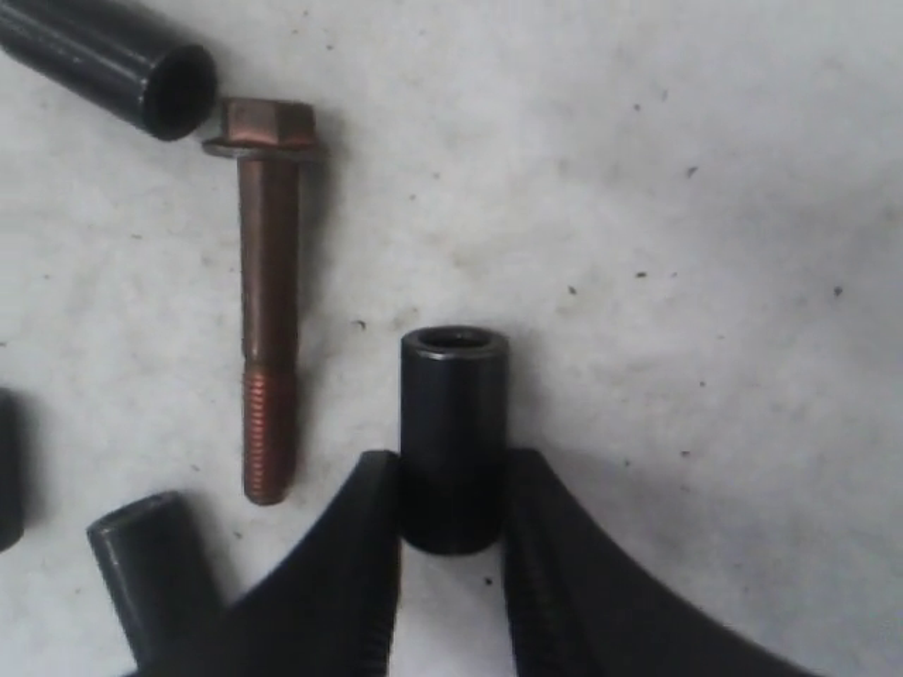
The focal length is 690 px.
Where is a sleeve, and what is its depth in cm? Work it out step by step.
Position in the image: (452, 402)
Opposite edges: (451, 555), (455, 326)
Size in pixels = sqrt((455 - 451)^2 + (555 - 326)^2) = 229 px
Physical size ≈ 3.6 cm
Depth = focal length * physical size / size in pixels = 690 * 3.6 / 229 = 10.8 cm
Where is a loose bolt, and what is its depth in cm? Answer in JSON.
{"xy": [270, 302], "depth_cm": 11.8}
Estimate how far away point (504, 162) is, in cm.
11.2
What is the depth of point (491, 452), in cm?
10.8
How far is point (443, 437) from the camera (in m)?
0.106
